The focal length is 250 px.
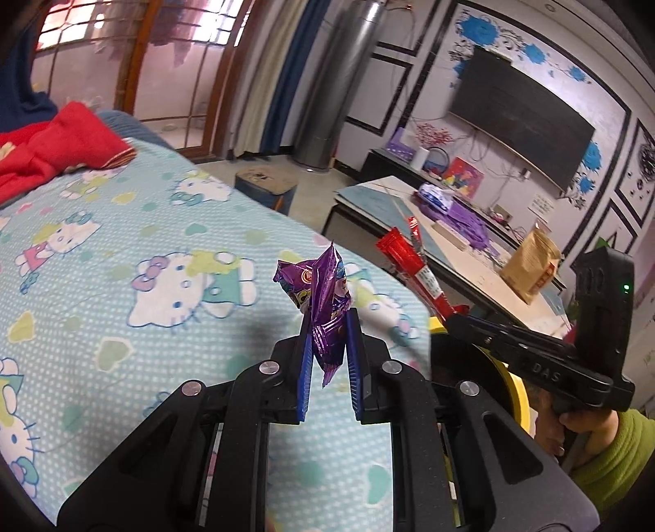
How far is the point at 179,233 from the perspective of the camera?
23.9 centimetres

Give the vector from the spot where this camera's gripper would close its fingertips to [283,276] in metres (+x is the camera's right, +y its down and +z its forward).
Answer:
(-0.023, -0.026, 0.004)

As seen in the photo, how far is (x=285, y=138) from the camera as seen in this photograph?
221.3cm

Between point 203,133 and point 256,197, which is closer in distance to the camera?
point 256,197

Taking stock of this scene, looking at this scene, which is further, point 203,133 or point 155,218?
point 203,133

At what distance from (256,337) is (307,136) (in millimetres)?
2294

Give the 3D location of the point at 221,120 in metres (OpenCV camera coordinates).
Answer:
(-0.865, -1.155, 1.709)

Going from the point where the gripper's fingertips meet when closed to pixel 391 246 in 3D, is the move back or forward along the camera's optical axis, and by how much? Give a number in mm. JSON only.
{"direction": "forward", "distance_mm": 59}

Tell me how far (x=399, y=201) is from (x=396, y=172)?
91.2 cm

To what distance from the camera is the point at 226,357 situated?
0.161 metres

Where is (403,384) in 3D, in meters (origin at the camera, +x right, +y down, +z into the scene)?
(0.023, 0.037, 0.066)

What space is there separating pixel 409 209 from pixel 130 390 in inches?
41.79

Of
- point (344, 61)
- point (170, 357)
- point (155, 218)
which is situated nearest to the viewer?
point (170, 357)

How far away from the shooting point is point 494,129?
1.534 meters

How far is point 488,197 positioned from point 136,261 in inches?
92.43

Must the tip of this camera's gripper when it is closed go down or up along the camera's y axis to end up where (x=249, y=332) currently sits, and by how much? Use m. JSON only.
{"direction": "down", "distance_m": 0.021}

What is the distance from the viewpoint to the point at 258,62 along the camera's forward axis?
4.671ft

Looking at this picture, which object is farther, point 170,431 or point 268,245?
point 268,245

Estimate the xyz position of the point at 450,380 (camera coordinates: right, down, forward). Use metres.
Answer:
(0.240, 0.232, 0.408)

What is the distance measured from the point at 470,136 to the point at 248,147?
1.881 meters

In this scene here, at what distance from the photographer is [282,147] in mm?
2268

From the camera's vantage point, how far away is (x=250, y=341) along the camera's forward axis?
179 mm

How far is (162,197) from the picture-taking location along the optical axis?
0.277 meters

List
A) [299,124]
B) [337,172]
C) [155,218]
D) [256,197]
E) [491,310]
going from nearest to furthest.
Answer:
[155,218], [491,310], [256,197], [299,124], [337,172]

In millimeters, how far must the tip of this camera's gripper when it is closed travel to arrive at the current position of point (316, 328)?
24

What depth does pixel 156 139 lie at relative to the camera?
68.9 cm

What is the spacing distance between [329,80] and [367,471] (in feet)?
7.913
